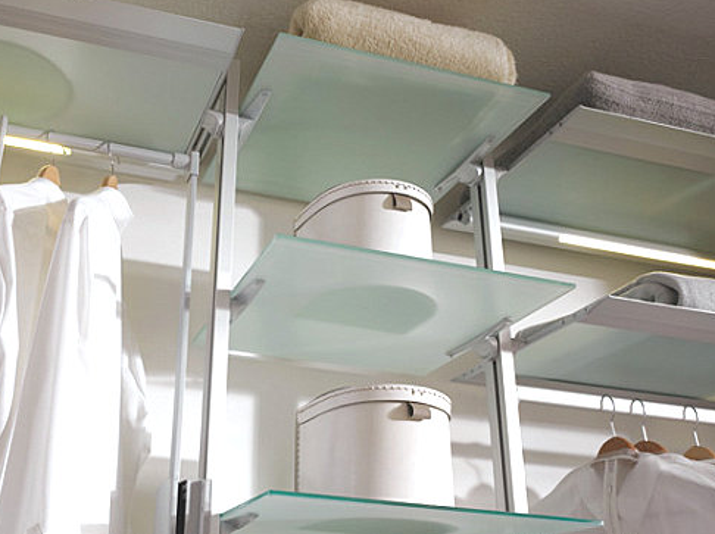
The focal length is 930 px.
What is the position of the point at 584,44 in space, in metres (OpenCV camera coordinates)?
(0.39, -0.38, 1.61)

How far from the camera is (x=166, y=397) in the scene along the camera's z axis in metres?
1.40

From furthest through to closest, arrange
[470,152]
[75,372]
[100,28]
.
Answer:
[470,152], [100,28], [75,372]

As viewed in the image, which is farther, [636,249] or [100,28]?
[636,249]

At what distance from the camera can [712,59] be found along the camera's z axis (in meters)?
1.65

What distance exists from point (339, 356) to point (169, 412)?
275 mm

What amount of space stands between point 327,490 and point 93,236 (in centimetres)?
43

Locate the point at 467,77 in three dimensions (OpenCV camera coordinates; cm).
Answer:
(16, -27, 136)

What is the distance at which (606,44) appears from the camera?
161 cm

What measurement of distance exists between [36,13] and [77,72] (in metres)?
0.12

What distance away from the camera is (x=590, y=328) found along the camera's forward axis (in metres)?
1.44

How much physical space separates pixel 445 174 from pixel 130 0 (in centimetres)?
58

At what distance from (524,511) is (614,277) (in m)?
0.74

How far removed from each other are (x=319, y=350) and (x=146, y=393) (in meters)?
0.30

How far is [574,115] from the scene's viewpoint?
1471mm

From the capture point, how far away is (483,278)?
127 cm

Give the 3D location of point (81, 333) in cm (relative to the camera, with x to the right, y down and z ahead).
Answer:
(-32, 8, 108)

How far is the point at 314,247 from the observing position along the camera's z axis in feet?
3.83

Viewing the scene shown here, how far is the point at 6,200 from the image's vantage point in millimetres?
1173

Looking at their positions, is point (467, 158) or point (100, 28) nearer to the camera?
point (100, 28)

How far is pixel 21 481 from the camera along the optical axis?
38.4 inches

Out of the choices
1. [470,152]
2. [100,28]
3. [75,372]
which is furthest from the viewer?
[470,152]
